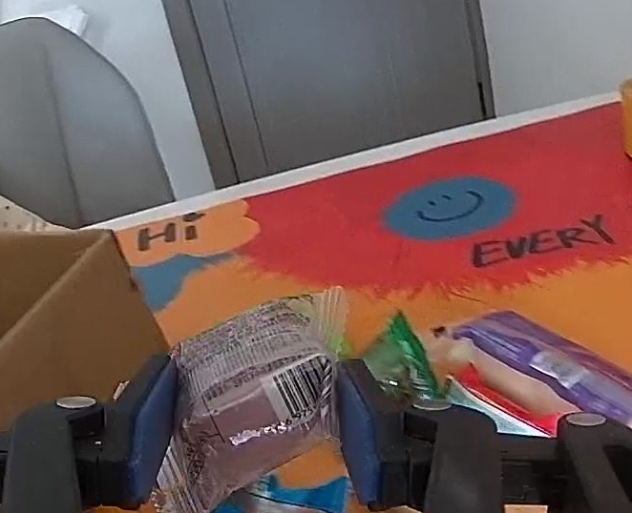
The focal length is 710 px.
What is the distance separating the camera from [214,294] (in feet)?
1.544

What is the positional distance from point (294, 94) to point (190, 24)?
1.197 feet

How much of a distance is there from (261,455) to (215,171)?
2.011m

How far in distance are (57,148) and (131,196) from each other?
0.440 ft

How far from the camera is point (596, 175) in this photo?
493 millimetres

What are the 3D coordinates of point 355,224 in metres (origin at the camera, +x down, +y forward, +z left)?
(-0.023, 0.514, -0.029)

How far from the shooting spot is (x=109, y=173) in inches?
39.76

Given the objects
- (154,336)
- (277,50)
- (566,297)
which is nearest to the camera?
(154,336)

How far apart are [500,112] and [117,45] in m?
1.137

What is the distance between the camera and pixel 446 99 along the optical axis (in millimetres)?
2109

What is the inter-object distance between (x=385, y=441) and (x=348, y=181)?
0.489 m

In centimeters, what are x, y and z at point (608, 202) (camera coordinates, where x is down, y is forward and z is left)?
(-3.4, 45.9, -20.1)

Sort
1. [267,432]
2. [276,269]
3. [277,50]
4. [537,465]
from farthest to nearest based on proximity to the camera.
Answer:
1. [277,50]
2. [276,269]
3. [267,432]
4. [537,465]

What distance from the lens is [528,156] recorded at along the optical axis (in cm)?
54.7

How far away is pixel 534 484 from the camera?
9.1 centimetres

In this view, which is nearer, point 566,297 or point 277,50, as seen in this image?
point 566,297

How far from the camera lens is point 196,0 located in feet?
6.093

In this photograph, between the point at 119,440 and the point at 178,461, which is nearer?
the point at 119,440

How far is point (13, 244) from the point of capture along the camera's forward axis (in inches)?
14.43

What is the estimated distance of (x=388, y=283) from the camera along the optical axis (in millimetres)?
438

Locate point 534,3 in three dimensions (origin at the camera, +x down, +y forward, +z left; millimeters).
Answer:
(-597, 1583, -534)

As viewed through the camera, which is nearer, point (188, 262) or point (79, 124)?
point (188, 262)

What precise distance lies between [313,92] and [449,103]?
42.2cm
